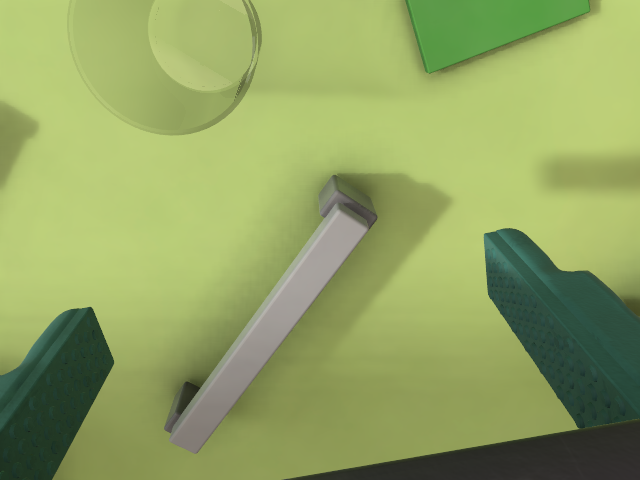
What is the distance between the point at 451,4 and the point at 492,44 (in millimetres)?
30

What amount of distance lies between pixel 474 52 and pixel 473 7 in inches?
0.85

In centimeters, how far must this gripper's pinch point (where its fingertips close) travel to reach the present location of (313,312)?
19.1

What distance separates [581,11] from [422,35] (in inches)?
3.19

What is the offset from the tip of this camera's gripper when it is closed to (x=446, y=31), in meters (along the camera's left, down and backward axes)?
(-0.072, -0.123, -0.118)

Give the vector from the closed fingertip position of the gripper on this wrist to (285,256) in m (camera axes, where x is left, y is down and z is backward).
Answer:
(0.013, -0.007, -0.173)

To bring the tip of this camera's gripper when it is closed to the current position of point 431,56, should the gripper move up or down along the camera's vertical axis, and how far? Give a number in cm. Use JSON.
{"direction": "up", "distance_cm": 11.2}

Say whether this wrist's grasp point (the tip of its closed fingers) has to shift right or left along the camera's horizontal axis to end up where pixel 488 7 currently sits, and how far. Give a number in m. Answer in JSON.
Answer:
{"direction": "right", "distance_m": 0.093}

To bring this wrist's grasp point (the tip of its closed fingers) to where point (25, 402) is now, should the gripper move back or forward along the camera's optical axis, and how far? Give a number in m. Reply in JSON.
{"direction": "back", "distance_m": 0.039}

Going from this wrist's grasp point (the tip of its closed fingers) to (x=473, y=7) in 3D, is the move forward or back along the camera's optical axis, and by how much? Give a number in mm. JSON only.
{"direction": "forward", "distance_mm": 114}

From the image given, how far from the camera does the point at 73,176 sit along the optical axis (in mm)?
301

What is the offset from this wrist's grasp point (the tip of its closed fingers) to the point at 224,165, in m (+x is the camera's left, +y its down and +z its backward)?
(0.046, -0.060, -0.150)

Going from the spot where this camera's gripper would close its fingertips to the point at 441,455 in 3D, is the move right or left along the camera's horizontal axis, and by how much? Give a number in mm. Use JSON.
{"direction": "right", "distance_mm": 22}

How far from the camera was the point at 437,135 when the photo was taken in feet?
0.979

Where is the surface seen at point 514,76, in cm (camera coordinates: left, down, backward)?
(-10.5, -8.9, -28.7)

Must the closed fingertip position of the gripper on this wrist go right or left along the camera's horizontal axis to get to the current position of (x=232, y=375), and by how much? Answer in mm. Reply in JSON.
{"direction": "left", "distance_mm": 42}

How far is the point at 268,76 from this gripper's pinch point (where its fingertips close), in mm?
169

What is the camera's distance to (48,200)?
0.306 meters

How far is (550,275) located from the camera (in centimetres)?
11.7

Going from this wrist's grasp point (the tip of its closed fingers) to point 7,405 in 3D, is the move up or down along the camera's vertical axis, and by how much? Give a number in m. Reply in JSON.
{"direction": "down", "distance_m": 0.018}
